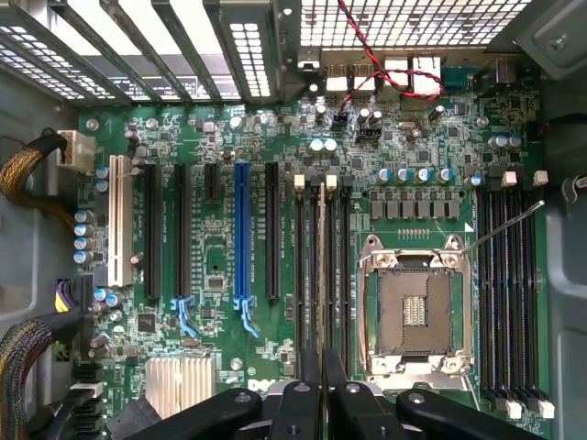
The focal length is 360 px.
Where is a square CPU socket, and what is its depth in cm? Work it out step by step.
Position in the image: (404, 311)
Edges: (415, 269), (415, 355)
Size in pixels = 355 - 269 = 86 px
Physical size ~ 5.8 cm
Depth = focal length * physical size / size in pixels = 360 * 5.8 / 86 = 24.3 cm
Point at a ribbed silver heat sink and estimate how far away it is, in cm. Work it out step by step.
Position in the image: (179, 380)
Edges: (145, 387), (215, 387)
Size in pixels = 215 - 145 = 70 px
Physical size ~ 4.7 cm
Depth = focal length * physical size / size in pixels = 360 * 4.7 / 70 = 24.2 cm
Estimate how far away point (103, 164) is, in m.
0.249
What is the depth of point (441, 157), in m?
0.249
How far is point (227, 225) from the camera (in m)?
0.249
